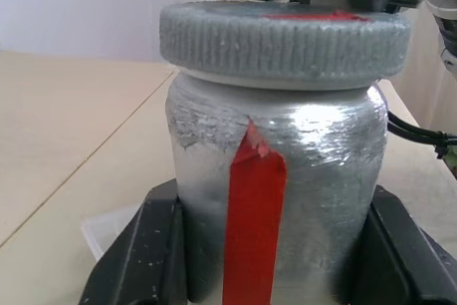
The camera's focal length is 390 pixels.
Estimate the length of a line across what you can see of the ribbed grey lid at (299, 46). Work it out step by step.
True size ≈ 4.0 cm
Opposite edges: (160, 39), (406, 52)
Size in pixels = √((406 - 160)² + (52 - 39)²) = 246 px
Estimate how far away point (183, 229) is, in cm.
7.7
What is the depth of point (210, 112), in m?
0.065
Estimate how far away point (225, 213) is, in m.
0.069
